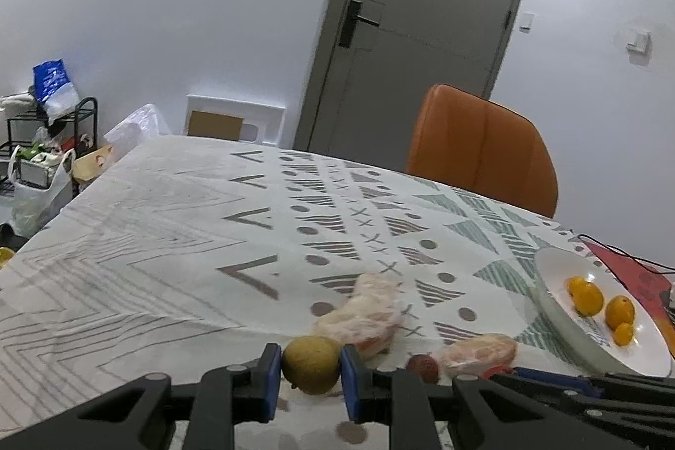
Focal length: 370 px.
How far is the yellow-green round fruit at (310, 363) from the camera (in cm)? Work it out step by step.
Real size: about 2.3 cm
Edges: (307, 394), (314, 334)
Size in the image = sqrt((314 - 307)^2 + (394 - 334)^2) = 60 px
Distance = focal length * real size / size in the image = 370 * 2.3 / 60 = 14.2 cm
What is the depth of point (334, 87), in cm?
152.3
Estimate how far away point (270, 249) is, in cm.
28.6
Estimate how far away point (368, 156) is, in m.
1.718
